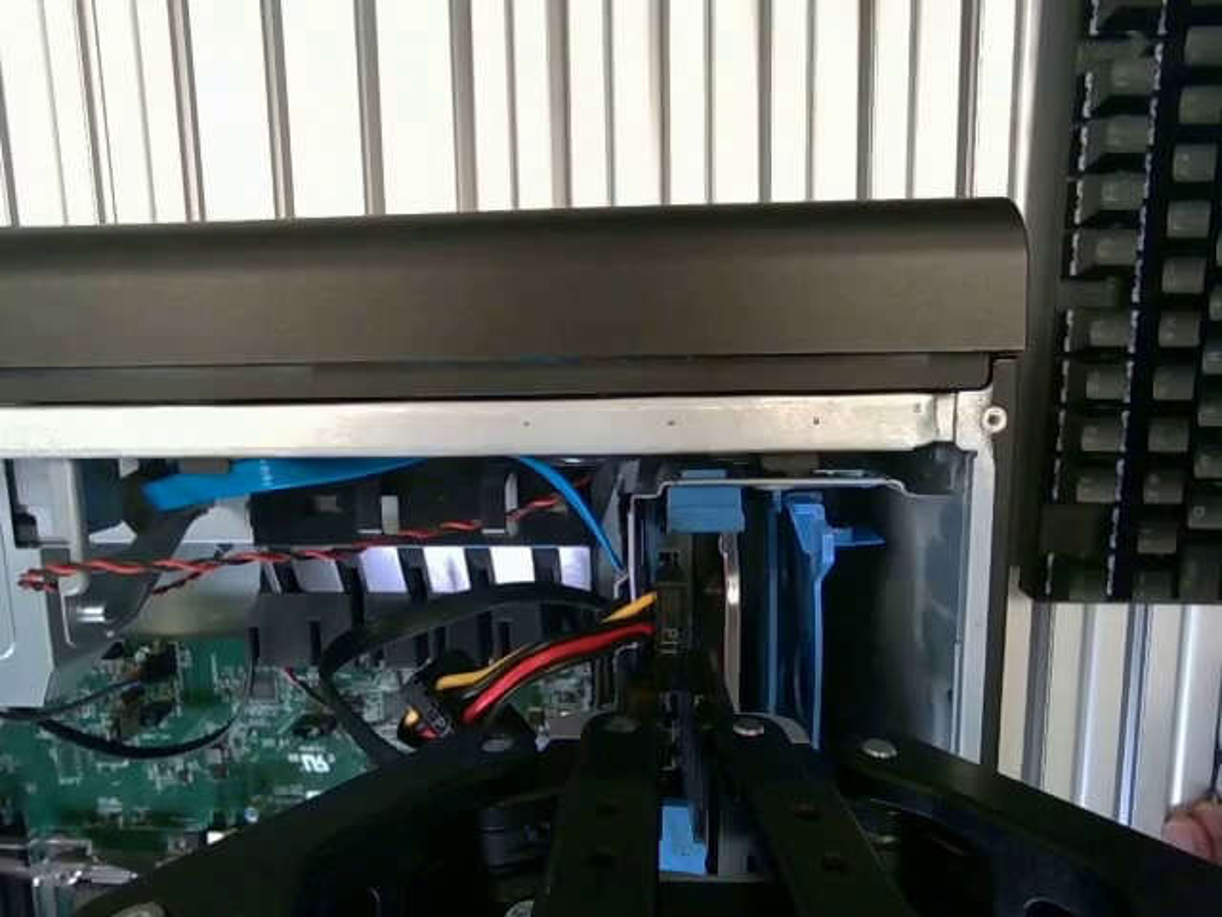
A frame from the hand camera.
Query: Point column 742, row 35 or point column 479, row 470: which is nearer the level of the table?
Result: point column 742, row 35
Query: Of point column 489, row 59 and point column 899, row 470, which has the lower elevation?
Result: point column 489, row 59
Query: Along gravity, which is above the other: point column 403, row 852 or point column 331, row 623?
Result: point column 403, row 852
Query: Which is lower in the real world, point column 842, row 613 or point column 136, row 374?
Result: point column 842, row 613
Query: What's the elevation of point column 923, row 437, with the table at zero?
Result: ~17.9 cm
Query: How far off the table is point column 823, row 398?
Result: ~17.9 cm
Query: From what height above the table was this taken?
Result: ~32.5 cm
